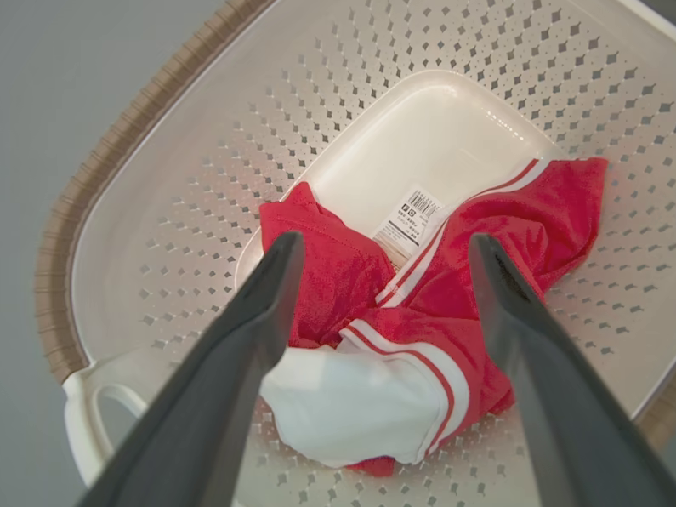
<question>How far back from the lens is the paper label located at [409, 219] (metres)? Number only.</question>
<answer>0.316</answer>
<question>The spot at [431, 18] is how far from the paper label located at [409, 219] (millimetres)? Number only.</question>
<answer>139</answer>
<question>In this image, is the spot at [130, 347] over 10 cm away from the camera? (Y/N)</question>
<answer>Y</answer>
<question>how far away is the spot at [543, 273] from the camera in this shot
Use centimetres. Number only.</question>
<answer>27.2</answer>
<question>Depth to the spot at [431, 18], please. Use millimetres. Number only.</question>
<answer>243</answer>
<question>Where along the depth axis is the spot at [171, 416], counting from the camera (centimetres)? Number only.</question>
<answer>6.5</answer>
